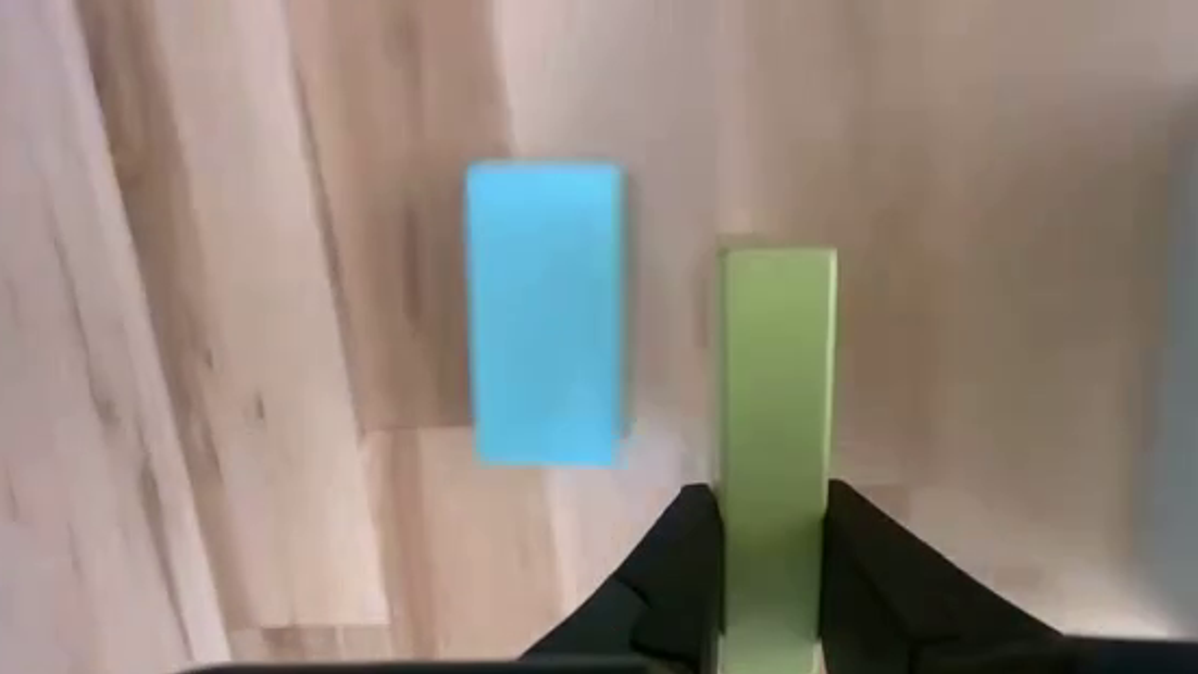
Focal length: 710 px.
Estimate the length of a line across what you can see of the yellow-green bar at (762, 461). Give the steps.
True size ≈ 1.4 cm
Edge pixels: (721, 461), (827, 463)
Size in pixels = sqrt((827 - 721)^2 + (463 - 461)^2) = 106 px
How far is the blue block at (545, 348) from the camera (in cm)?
14.4
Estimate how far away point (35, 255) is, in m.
0.156
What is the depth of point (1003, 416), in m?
0.157
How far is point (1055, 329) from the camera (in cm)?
15.2
